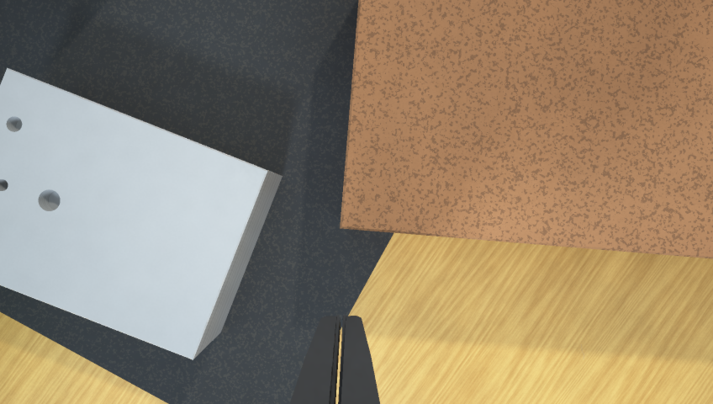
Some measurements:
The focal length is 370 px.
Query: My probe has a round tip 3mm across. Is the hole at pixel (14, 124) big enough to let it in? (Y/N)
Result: Y
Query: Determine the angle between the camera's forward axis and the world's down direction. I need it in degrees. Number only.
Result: 1
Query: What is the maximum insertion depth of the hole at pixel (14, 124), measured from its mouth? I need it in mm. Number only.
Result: 4
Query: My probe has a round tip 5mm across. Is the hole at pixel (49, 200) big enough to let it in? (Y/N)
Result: Y
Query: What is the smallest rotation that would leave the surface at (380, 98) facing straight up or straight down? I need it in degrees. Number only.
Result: 0
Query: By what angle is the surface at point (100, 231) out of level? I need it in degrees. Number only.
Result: 0
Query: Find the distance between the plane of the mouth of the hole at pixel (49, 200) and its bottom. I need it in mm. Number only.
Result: 5
